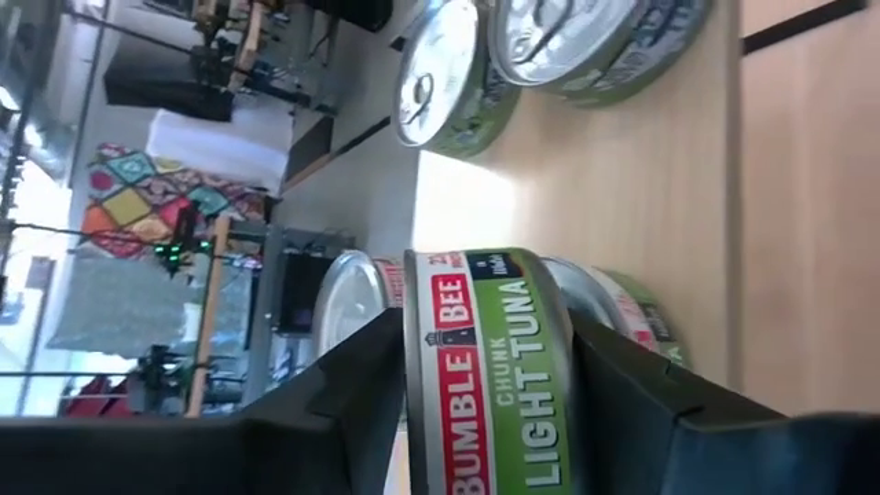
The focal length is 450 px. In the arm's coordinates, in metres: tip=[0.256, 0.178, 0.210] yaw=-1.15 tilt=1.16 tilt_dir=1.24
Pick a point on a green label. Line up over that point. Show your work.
Green label: pixel (490, 371)
Going straight down, the gripper lands at: (849, 365)
Offset right in the picture ≈ 0.024 m (as if seen from straight overhead; perspective puts the point's pixel left of the landing spot)
Offset up in the picture ≈ -0.012 m
Picture right, in the arm's axes = (cos(yaw), sin(yaw)) = (cos(-1.15), sin(-1.15)) = (0.408, -0.913)
Picture up, in the arm's axes = (-sin(yaw), cos(yaw)) = (0.913, 0.408)
Move = offset right * picture right + offset up * picture up = 0.024 * (0.408, -0.913) + (-0.012) * (0.913, 0.408) = (-0.001, -0.027) m
Target = tip + move = (0.256, 0.178) + (-0.001, -0.027) = (0.255, 0.151) m
Length of the move = sqrt((-0.001)^2 + (-0.027)^2) = 0.027 m
Lined up before the move (within 0.02 m)? 0.027 >= 0.02, so no
